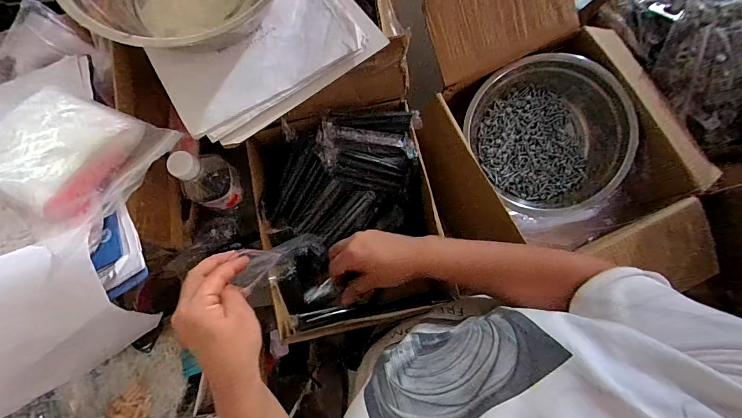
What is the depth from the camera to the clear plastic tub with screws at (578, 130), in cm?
59.0
